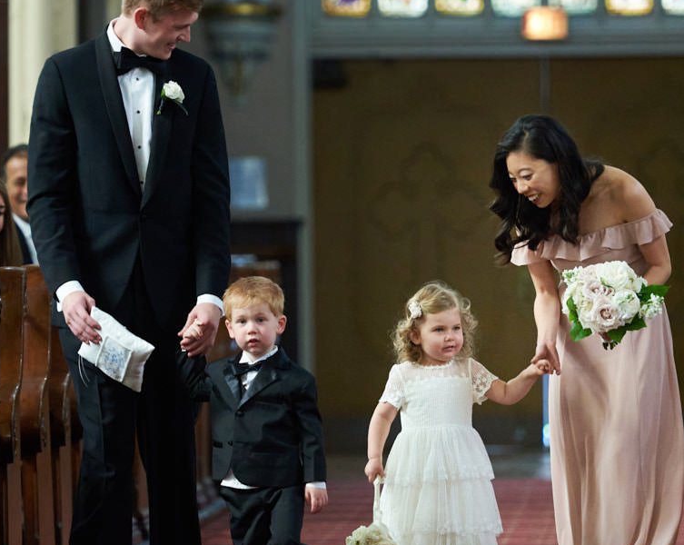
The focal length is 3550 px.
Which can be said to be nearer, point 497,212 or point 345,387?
point 497,212

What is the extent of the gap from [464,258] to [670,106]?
6.75ft

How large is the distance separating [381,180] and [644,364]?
18564 mm

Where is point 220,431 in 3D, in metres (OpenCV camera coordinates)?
(-0.33, 0.43, 9.51)

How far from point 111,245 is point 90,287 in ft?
0.44

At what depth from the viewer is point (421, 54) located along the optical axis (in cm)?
2779

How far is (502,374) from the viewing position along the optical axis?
2905 cm

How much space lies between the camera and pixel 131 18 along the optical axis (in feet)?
30.0

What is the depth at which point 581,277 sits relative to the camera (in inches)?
382

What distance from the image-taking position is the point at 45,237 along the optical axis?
901 centimetres

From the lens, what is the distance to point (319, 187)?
28.5 meters

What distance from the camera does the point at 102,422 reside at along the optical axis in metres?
9.19

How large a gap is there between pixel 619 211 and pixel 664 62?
18.1 metres

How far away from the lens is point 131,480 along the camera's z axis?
30.4ft

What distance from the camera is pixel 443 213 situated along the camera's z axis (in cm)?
2864

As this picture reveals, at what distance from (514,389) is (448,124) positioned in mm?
18776

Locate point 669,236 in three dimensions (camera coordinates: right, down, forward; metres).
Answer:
(2.58, -0.28, 28.02)

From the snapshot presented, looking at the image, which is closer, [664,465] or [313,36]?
[664,465]

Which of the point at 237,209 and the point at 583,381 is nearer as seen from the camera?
the point at 583,381

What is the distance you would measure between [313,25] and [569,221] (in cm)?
1772

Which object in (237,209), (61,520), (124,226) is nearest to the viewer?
(124,226)

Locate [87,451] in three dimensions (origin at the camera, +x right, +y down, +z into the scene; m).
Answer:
(-0.66, 0.47, 9.28)

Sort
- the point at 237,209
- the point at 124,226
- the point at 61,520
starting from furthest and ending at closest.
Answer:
the point at 237,209 → the point at 61,520 → the point at 124,226
